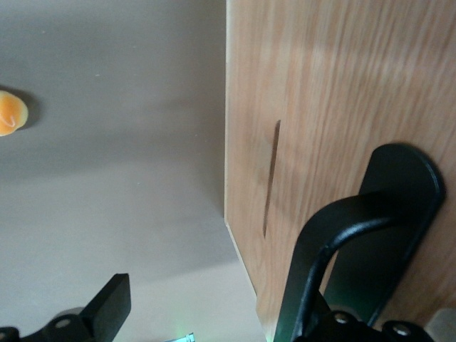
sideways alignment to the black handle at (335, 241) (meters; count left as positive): -0.051
